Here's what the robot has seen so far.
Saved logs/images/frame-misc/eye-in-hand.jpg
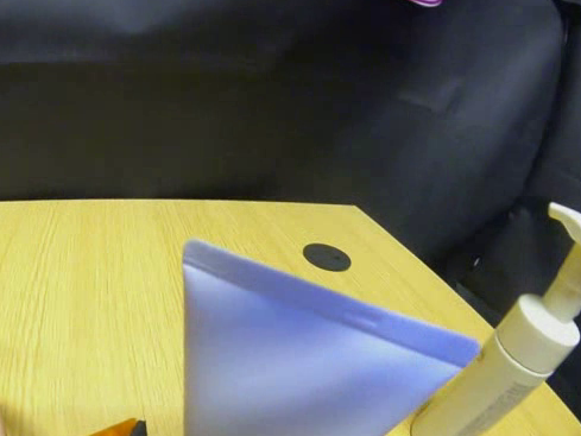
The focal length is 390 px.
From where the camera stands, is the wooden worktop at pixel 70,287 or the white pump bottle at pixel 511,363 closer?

the white pump bottle

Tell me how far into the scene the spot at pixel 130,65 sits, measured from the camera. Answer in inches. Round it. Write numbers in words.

twelve inches

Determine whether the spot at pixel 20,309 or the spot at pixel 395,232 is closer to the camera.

the spot at pixel 20,309

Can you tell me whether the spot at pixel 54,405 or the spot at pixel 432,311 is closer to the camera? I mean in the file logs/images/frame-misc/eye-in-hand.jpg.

the spot at pixel 54,405

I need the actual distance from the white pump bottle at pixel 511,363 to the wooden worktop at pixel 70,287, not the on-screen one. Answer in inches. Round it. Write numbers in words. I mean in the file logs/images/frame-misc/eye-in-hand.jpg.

eleven inches

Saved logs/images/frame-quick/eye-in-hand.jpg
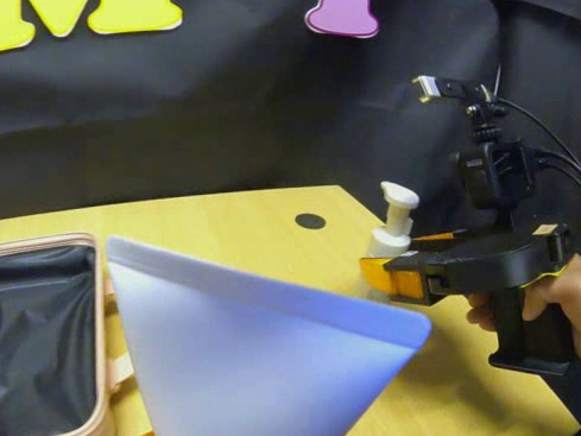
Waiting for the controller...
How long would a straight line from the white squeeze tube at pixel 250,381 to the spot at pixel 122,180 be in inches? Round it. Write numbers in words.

twenty-three inches

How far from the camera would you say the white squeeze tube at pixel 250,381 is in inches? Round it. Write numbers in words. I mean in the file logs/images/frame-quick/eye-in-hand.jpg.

two inches

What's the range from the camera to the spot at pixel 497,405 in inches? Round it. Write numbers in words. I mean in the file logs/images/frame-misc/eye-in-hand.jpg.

six inches

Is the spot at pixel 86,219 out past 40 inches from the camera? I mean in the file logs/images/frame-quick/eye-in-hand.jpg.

no

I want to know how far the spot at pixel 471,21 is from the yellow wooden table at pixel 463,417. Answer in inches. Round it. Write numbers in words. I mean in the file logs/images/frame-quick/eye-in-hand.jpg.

thirty-two inches

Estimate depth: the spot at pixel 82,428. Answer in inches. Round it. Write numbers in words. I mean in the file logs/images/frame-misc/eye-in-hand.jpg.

six inches

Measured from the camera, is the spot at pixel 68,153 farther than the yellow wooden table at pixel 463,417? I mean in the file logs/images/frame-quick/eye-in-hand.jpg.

yes

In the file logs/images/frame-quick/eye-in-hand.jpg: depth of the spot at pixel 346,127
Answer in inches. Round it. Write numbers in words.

twenty-seven inches

